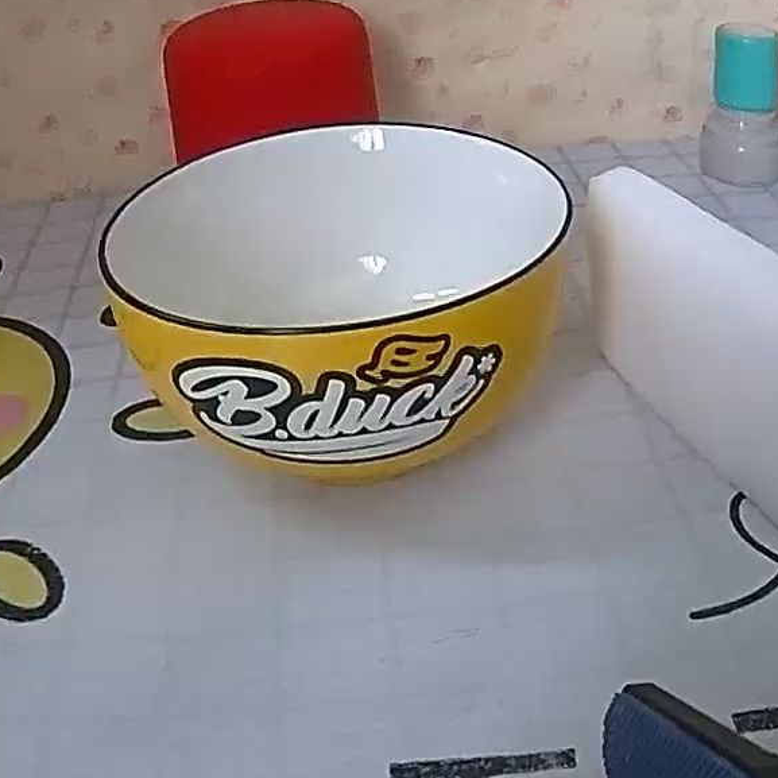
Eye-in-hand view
Suppose the image were accidentally flipped horizontally. Would the white sponge then show up to the left or right of the red cylinder near (260, 66)?
left
If a robot asked for the item further left, in the camera's view, chose wrongly, which did it take, the red cylinder near (260, 66) or the white sponge?
the white sponge
If the gripper always grabs whichever remaining object is closest to the camera, would it grab the red cylinder near (260, 66) later than the white sponge?
yes
Using a camera frame where z increases straight out from the lens, is the z value of the red cylinder near (260, 66) smaller than that of the white sponge?
no
